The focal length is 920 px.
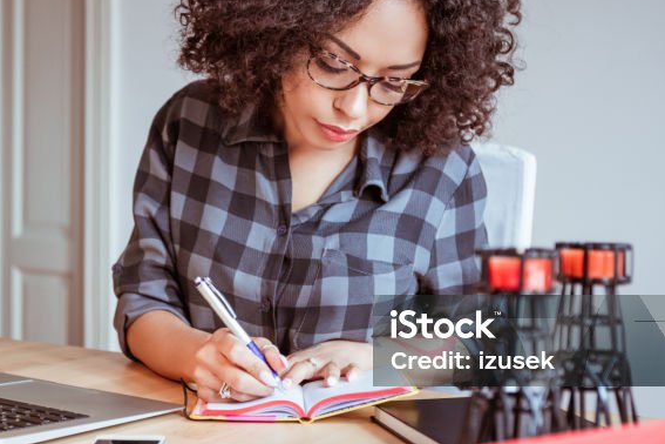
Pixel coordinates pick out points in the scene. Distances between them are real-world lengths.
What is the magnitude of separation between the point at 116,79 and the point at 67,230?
1.85ft

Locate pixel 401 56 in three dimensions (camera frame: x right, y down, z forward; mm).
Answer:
(98, -236, 1330)

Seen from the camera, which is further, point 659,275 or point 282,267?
point 659,275

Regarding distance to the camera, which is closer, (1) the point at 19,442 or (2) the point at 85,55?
(1) the point at 19,442

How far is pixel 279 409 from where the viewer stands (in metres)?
1.00

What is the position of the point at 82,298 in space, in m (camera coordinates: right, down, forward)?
(-0.87, 0.27, 3.13)

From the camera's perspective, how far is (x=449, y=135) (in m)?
1.53

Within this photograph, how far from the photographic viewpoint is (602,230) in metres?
2.48

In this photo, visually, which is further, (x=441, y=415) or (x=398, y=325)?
(x=398, y=325)

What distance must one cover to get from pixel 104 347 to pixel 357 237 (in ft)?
5.95

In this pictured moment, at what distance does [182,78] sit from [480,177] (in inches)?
64.8

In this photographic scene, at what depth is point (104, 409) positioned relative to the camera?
0.99 metres

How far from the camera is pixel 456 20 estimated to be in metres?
1.44

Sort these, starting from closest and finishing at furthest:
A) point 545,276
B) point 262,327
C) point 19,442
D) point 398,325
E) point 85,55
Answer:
1. point 545,276
2. point 19,442
3. point 398,325
4. point 262,327
5. point 85,55

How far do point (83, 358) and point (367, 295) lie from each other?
45 cm

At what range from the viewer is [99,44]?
304cm

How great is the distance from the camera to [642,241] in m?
2.44

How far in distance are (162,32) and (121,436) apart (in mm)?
2306

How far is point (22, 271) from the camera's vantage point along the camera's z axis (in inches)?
130

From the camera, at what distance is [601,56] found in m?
2.45

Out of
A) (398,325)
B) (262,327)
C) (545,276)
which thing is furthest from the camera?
(262,327)

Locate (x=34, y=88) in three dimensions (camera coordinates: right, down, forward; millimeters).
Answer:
(-1067, -477, 3218)

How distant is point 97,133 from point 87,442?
232cm
